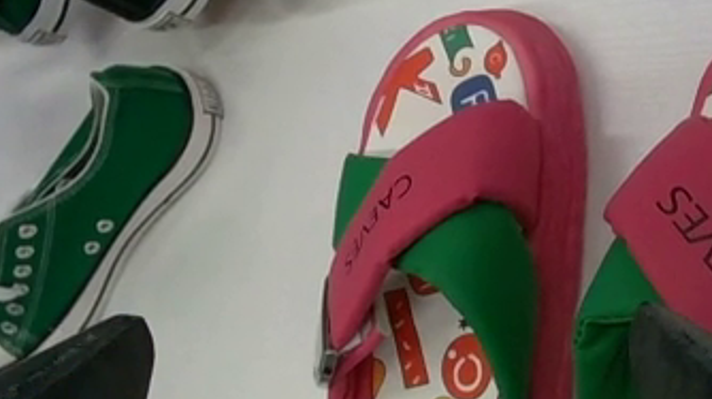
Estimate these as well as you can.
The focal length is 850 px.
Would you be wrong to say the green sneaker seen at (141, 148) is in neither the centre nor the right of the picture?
no
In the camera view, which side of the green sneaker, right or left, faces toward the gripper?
right
